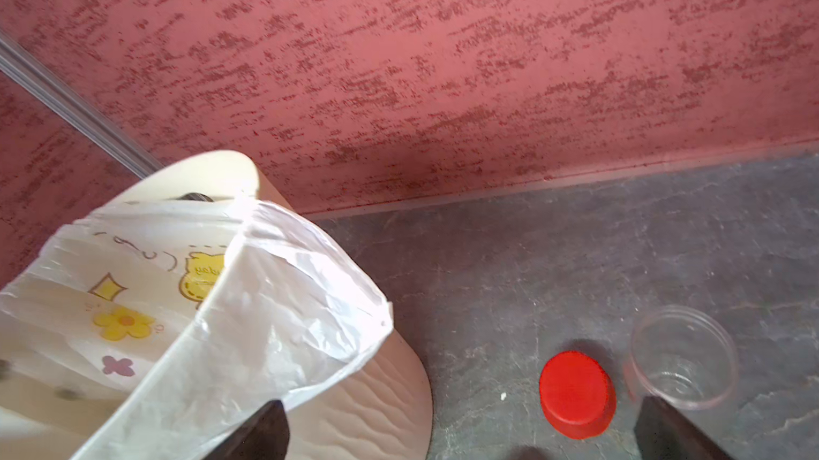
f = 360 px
- Identify whether the red lid near (x=577, y=391) is left or right of the gripper in the image.
- Right
- How far off are the gripper fingertips from the white plastic bag near (x=291, y=322)?
- About 13.4 centimeters
- gripper pushed 9 centimeters where it points... still short of the red lid near (x=577, y=391)?
- Yep
